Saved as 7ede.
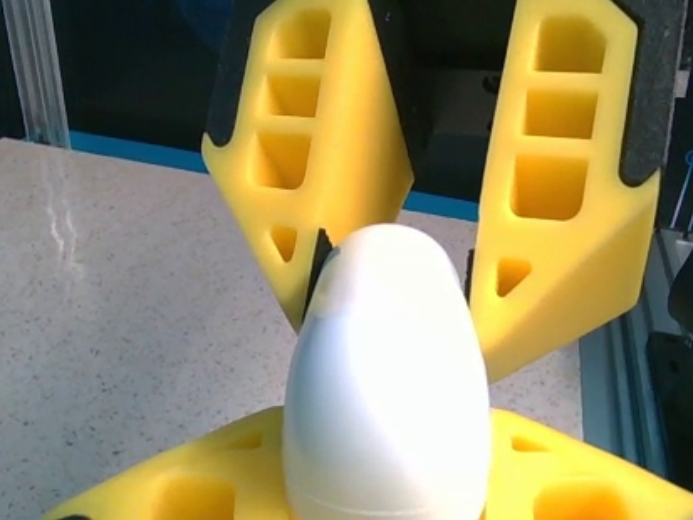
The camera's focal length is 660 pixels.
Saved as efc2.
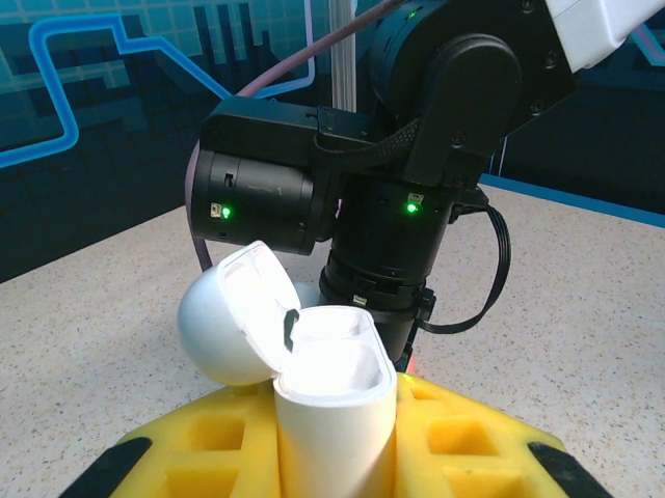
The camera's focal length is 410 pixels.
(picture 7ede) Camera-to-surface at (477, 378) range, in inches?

2.7 inches

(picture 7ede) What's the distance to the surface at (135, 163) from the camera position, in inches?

30.8 inches

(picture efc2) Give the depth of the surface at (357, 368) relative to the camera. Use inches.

2.9 inches

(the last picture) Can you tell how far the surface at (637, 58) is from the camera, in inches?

21.9 inches

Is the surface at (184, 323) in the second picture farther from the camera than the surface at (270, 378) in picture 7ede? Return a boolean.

false

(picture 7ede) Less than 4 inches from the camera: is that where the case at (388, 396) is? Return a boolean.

true

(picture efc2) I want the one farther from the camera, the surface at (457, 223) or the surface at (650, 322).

the surface at (457, 223)

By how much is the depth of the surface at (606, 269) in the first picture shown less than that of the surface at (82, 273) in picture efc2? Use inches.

17.4 inches

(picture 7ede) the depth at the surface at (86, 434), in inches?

17.1 inches

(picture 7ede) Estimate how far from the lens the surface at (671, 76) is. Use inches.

3.6 inches

